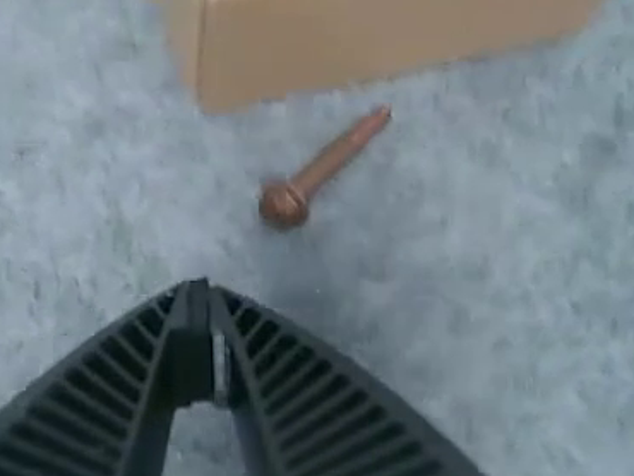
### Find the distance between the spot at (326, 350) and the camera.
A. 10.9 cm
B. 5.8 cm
A

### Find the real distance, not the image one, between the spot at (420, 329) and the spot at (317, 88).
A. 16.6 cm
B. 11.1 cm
B

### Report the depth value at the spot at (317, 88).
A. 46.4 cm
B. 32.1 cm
B

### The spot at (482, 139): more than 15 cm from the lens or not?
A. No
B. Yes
B

